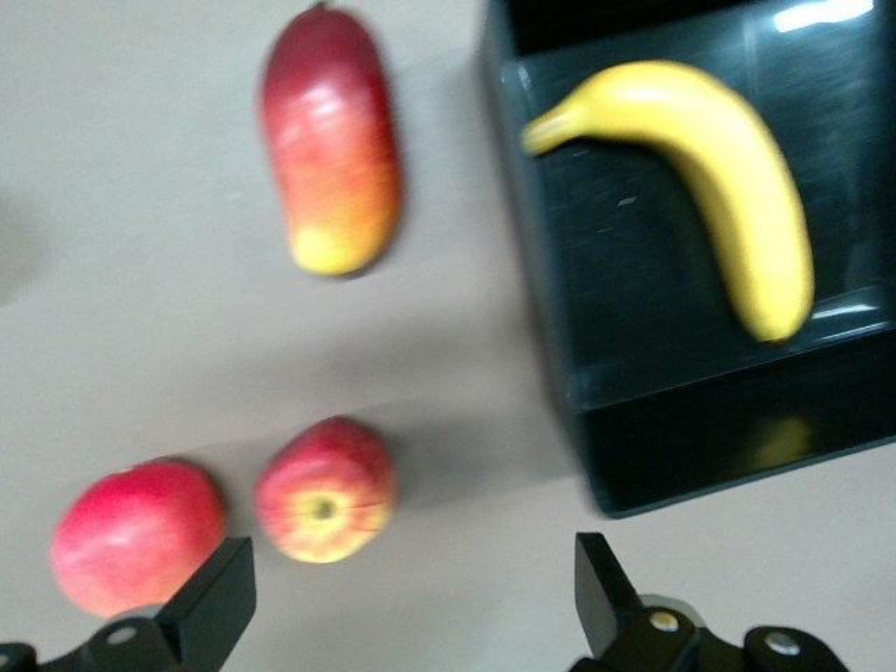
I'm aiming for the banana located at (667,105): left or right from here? Right.
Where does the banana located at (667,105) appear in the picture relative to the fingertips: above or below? Above.
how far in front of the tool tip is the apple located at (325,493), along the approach Roughly 4.0 in.
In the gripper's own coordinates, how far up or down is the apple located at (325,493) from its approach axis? Down 0.8 in.
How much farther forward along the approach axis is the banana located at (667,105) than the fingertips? Roughly 4.6 in.
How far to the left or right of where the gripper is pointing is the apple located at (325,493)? Left 2.1 in.
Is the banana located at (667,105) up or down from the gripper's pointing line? Up.
